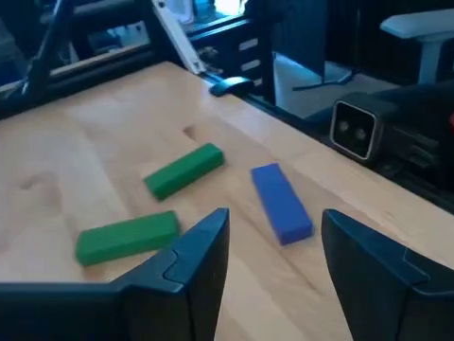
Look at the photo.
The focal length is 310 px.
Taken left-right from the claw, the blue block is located 17 mm to the right.
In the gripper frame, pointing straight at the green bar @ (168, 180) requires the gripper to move down.
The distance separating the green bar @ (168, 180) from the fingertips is 179 mm.
